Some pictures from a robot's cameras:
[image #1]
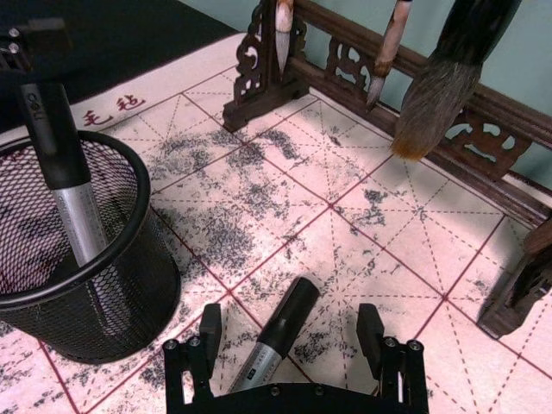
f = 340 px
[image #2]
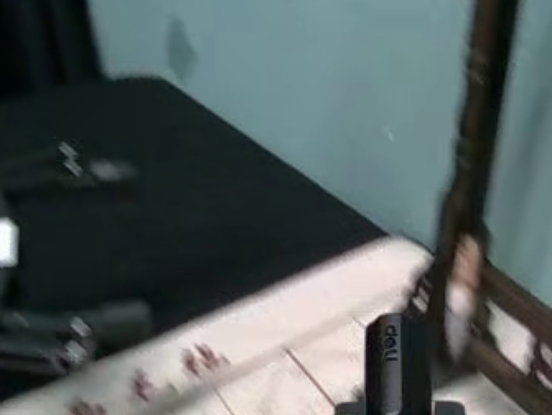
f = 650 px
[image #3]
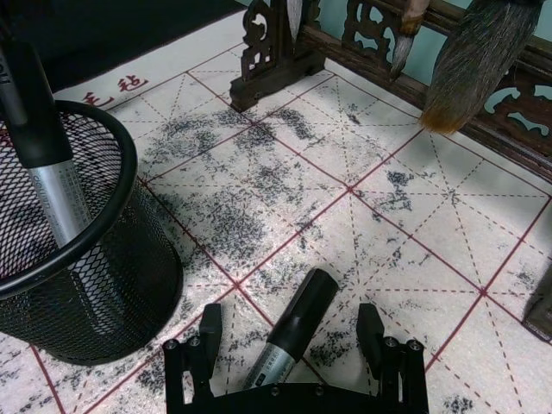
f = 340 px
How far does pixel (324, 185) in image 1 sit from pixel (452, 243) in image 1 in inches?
4.1
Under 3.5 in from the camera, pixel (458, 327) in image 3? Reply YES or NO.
NO
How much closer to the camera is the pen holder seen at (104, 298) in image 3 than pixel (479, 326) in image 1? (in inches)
3.1
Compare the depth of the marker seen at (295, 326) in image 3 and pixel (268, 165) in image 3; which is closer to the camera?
marker seen at (295, 326) in image 3
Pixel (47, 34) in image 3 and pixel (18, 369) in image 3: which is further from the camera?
pixel (47, 34) in image 3
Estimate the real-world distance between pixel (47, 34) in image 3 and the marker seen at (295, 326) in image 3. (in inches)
15.7
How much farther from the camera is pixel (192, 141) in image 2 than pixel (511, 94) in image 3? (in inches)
14.5
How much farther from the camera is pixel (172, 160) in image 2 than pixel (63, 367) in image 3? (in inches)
13.8
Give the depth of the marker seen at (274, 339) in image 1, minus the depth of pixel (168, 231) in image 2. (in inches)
-10.6
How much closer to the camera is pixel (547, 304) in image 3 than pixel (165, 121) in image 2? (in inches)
15.5
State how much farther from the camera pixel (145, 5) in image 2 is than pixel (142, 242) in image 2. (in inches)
9.5
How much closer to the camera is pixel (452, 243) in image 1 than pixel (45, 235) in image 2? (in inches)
9.1
